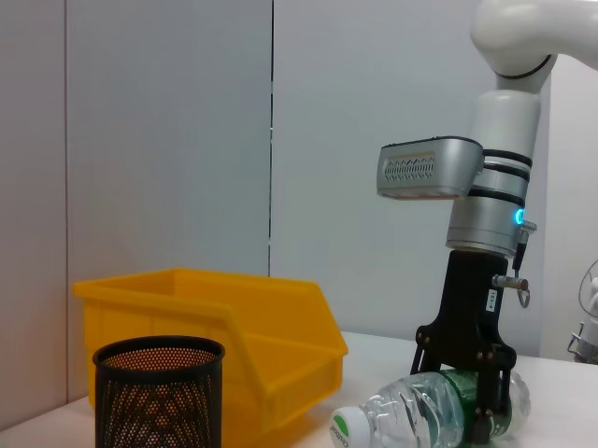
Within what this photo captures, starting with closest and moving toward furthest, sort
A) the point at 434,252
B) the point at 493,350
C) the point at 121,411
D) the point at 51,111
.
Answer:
the point at 121,411
the point at 493,350
the point at 51,111
the point at 434,252

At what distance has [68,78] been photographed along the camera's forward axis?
0.541 meters

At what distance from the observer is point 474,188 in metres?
0.490

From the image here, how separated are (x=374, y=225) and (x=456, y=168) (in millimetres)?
396

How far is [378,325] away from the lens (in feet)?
2.800

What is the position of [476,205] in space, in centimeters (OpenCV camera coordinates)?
(15.7, -1.8, 48.8)

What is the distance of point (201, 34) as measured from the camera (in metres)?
0.722

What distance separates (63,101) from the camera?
536mm

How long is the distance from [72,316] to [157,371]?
26.5cm

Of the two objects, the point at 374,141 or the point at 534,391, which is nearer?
the point at 534,391

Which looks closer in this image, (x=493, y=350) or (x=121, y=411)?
(x=121, y=411)

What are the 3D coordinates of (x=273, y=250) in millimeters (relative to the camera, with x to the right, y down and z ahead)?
(-31, 39, 912)

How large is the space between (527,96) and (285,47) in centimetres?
46.5

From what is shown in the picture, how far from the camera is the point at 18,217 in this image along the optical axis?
49.9cm

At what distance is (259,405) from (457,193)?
226 mm

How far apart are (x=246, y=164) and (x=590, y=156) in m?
1.862

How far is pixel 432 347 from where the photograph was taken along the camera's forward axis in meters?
0.497

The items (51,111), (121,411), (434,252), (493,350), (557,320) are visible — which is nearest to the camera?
(121,411)

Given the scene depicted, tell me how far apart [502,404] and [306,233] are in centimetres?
47.8

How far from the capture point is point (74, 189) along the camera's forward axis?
55.2cm

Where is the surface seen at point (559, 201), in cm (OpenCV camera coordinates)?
(105.8, -10.1, 228.0)

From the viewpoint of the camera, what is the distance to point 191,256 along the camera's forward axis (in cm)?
72.4

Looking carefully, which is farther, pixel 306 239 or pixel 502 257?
pixel 306 239
